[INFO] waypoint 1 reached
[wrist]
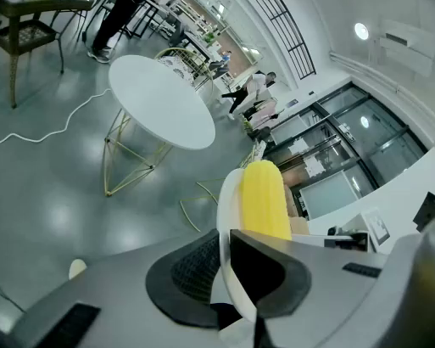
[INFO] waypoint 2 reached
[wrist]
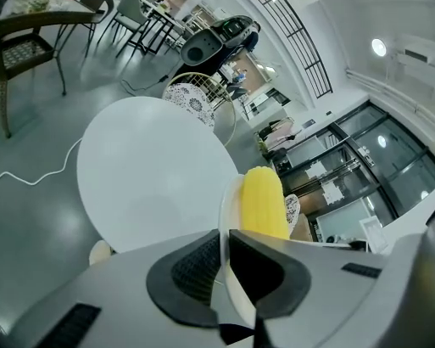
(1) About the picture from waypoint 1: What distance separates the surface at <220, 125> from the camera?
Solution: 279 centimeters
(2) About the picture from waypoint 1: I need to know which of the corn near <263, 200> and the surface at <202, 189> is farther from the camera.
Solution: the surface at <202, 189>
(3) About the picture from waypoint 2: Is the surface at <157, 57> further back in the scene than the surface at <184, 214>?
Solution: yes
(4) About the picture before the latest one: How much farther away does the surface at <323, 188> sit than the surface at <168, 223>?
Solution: 181 centimeters
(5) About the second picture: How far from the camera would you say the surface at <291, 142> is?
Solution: 401 centimeters
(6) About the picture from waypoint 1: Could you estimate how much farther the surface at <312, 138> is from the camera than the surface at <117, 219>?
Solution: 268 centimeters
